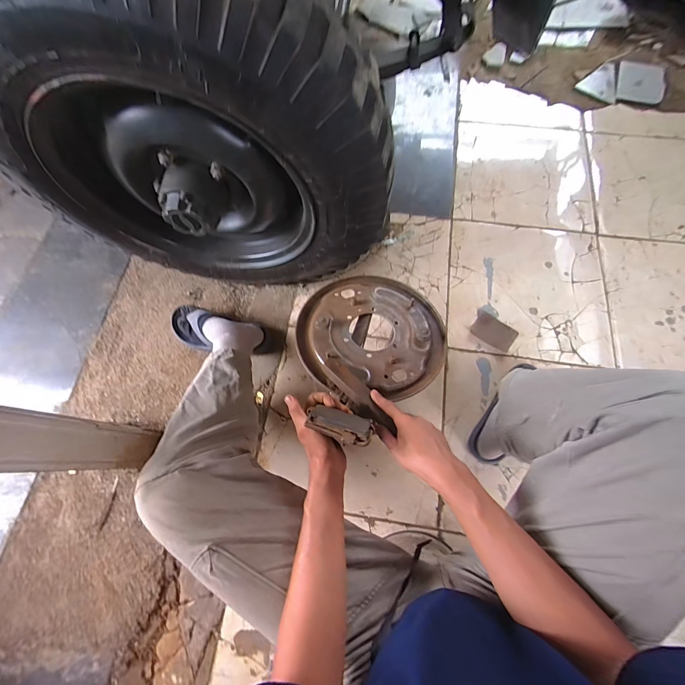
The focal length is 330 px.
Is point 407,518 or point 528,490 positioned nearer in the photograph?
point 528,490

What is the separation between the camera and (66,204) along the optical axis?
0.619 m

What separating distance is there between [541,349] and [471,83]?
3.159 feet

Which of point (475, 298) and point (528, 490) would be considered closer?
point (528, 490)

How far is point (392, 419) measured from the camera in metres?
0.496

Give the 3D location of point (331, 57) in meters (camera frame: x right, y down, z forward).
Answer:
(-0.012, -0.315, 0.367)

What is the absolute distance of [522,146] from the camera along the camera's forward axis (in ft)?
3.453

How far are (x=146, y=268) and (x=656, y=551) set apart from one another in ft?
3.784

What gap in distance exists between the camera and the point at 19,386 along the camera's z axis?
827mm

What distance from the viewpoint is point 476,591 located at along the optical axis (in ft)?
1.334

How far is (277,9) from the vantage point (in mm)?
329

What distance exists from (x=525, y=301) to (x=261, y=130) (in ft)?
2.430

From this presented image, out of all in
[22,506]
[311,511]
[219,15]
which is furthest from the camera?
[22,506]

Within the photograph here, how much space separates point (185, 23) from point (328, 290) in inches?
19.01

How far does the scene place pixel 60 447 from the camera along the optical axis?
500 mm

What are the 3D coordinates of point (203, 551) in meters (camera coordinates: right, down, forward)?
(-0.167, 0.251, 0.398)

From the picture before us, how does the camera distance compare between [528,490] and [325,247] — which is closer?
[528,490]

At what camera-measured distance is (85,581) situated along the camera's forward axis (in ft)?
2.198

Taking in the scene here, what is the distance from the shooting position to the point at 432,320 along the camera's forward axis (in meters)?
0.704

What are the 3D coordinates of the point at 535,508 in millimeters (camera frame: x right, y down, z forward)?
(235, 202, 403)

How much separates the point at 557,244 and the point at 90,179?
3.457ft

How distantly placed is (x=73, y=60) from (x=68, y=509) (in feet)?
2.688

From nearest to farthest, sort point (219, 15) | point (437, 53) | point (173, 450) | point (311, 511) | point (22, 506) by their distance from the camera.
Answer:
1. point (219, 15)
2. point (311, 511)
3. point (173, 450)
4. point (437, 53)
5. point (22, 506)
